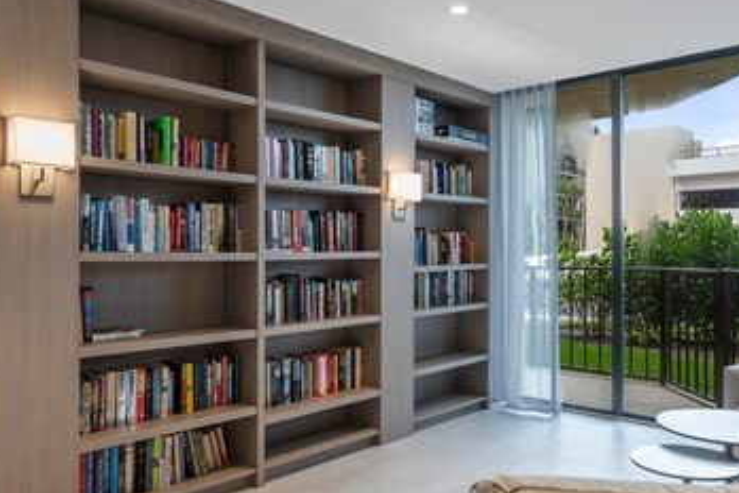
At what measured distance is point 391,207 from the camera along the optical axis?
4.45 meters

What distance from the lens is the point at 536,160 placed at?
5.01m

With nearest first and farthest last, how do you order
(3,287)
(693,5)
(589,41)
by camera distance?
(3,287) → (693,5) → (589,41)

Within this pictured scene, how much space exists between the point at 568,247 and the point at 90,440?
3.62 m

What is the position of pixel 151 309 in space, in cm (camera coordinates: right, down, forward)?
(-109, 32, 363)

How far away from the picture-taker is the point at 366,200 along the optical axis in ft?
14.7

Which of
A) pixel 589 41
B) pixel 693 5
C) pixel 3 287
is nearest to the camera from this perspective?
pixel 3 287

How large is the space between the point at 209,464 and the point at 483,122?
3.19m

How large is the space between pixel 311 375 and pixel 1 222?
6.26ft

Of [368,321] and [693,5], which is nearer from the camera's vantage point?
[693,5]

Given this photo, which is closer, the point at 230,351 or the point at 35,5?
the point at 35,5

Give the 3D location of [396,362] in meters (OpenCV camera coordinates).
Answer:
(0.18, 0.75, 4.49)

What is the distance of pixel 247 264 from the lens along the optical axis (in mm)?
3745

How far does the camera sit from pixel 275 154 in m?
3.87

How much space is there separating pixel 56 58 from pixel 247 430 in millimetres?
1997

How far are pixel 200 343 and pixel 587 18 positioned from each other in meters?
2.58

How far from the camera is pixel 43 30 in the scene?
2.92 meters

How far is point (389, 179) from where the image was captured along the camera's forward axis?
4.40m

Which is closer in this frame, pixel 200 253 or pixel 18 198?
pixel 18 198

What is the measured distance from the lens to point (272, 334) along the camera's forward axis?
377 centimetres

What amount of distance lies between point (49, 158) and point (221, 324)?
4.58 ft

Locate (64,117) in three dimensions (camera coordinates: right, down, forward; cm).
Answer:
(-124, -53, 298)

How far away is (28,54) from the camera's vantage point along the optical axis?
2882 millimetres
